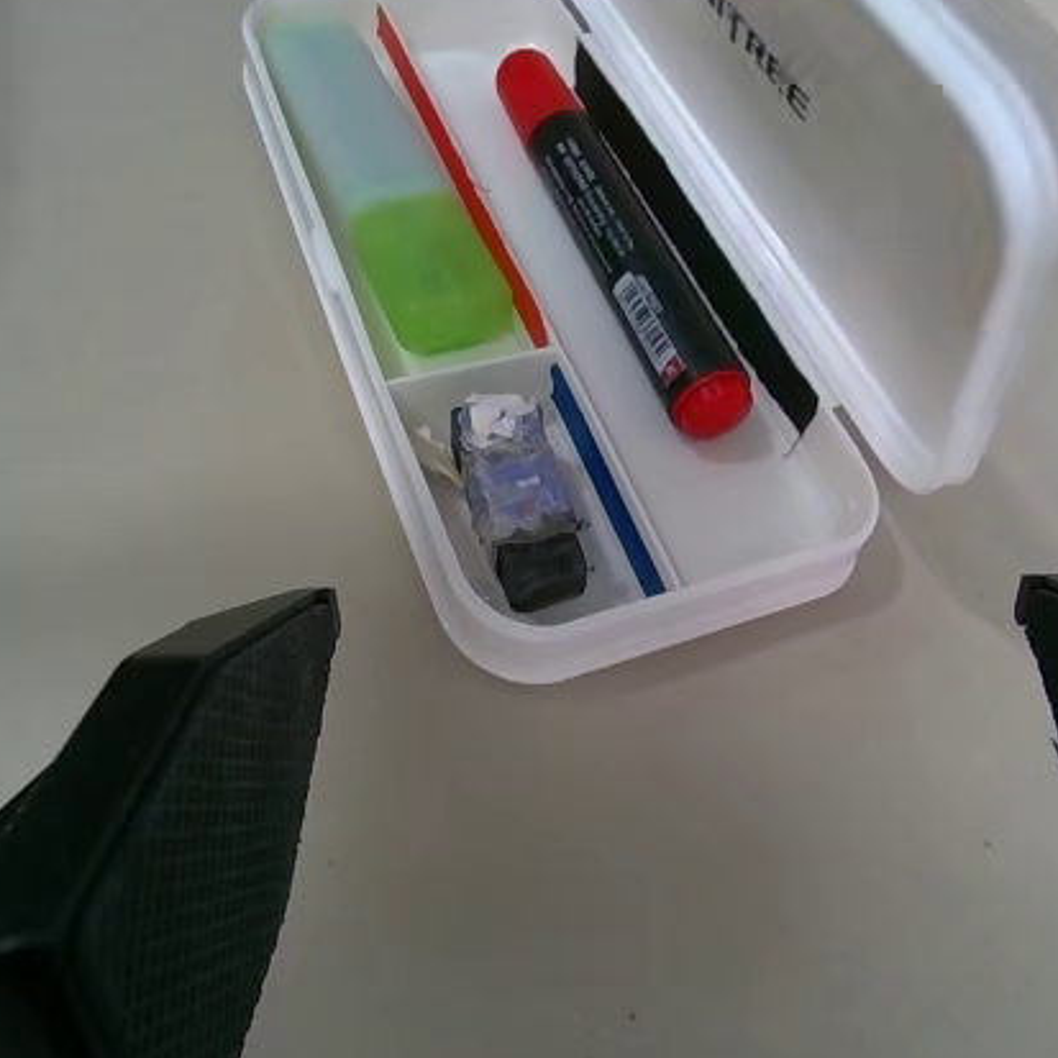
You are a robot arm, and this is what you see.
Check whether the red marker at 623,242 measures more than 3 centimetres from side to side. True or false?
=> False.
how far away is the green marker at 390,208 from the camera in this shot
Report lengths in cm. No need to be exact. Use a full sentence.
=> The green marker at 390,208 has a depth from the camera of 22 centimetres.
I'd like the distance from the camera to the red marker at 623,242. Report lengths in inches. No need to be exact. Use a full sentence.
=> The z-distance from the camera to the red marker at 623,242 is 9 inches.
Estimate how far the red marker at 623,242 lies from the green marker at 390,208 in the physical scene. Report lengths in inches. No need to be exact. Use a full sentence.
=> The estimated distance from the red marker at 623,242 to the green marker at 390,208 is 2 inches.
